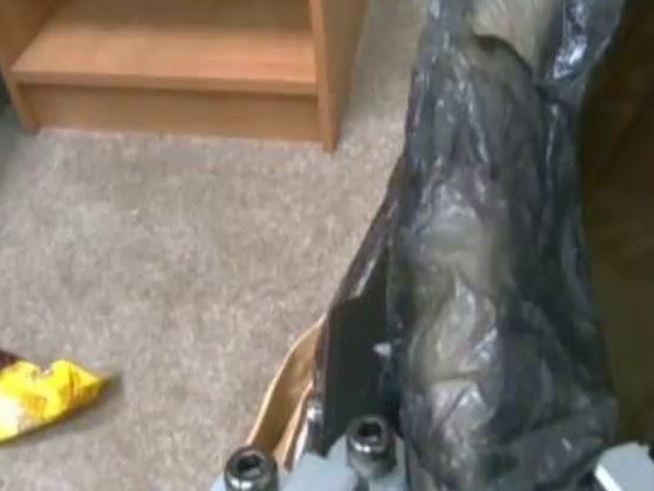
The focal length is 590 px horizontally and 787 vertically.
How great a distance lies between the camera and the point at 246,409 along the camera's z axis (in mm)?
490

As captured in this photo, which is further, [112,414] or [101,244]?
[101,244]

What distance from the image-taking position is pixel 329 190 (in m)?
0.641

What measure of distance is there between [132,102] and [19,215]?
6.11 inches

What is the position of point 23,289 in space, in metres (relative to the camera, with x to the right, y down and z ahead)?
(-0.298, 0.034, 0.591)

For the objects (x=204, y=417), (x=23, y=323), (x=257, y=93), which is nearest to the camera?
(x=204, y=417)

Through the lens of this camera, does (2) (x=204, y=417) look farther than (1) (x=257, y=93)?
No

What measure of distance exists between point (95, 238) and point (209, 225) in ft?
0.390

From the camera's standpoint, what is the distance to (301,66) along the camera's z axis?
0.660m

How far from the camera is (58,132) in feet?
2.427

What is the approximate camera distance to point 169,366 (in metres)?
0.522

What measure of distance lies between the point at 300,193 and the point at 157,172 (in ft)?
0.553

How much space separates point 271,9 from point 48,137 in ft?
0.964

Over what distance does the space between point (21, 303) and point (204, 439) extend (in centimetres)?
23.7

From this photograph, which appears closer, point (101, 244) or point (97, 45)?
point (101, 244)

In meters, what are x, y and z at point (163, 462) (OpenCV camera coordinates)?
(-0.129, 0.130, 0.467)

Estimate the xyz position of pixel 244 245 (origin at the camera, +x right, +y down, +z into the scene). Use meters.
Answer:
(-0.082, 0.001, 0.603)

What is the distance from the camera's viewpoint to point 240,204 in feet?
2.095

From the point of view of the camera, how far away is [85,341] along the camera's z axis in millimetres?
547

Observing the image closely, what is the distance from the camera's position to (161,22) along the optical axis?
2.417ft

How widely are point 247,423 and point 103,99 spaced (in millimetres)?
383

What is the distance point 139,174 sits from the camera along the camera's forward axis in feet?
2.236

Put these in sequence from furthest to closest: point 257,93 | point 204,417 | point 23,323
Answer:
1. point 257,93
2. point 23,323
3. point 204,417
